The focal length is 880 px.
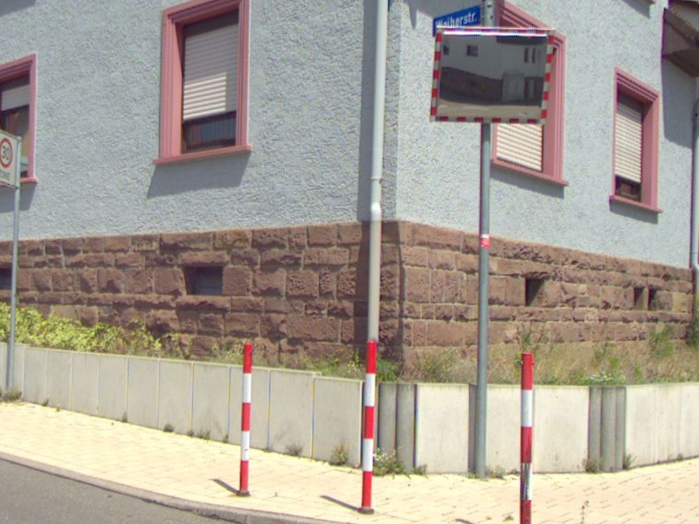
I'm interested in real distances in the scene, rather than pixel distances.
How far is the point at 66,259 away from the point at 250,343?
3550mm

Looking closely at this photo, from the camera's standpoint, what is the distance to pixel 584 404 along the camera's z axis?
7.69m

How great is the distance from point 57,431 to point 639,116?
9.72 meters

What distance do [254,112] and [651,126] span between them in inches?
285

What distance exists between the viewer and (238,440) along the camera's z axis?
26.4 ft

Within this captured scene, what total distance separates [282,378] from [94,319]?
394cm

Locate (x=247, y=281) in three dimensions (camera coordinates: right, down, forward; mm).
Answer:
(-1074, 195, 9304)

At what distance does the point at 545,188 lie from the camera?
36.1 ft

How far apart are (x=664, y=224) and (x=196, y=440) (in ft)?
29.3

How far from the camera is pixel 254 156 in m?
9.39

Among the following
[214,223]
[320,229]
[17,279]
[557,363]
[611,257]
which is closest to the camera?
[557,363]

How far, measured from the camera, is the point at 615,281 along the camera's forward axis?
41.2ft

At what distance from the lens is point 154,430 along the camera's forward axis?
8.54 m

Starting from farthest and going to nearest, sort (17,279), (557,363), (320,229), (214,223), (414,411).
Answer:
(17,279) > (214,223) > (320,229) > (557,363) > (414,411)

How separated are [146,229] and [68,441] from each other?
3.24m

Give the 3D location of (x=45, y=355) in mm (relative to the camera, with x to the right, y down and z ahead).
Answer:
(-3559, 1057, 9954)

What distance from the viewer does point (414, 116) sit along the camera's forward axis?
28.0 feet

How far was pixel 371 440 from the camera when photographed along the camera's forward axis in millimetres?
7230

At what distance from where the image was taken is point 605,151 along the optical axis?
493 inches

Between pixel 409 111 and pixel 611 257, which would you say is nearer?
pixel 409 111

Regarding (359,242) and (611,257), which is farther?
(611,257)

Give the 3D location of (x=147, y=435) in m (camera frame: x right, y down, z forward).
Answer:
(-1.90, 1.59, 8.15)

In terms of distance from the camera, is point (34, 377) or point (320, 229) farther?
point (34, 377)
